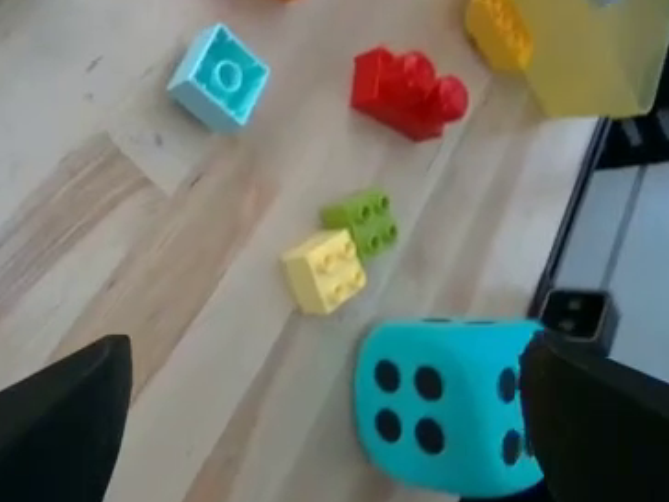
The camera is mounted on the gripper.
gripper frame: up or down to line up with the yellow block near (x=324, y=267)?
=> down
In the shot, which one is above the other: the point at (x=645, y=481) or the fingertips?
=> the fingertips
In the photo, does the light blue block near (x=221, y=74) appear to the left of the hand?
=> yes
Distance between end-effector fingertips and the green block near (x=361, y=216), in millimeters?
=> approximately 199 millimeters
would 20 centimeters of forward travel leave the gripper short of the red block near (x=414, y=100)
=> yes
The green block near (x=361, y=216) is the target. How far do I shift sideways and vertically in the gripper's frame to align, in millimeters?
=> right 35 millimeters and down 30 millimeters
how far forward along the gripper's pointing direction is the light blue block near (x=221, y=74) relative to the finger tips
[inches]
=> approximately 6.9 inches
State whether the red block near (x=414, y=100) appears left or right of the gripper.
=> right
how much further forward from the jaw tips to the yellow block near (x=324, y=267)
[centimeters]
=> approximately 16.9 centimeters
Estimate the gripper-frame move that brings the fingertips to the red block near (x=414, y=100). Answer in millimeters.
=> right 68 millimeters, up 23 millimeters and forward 236 millimeters
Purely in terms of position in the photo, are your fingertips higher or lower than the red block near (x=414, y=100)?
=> lower
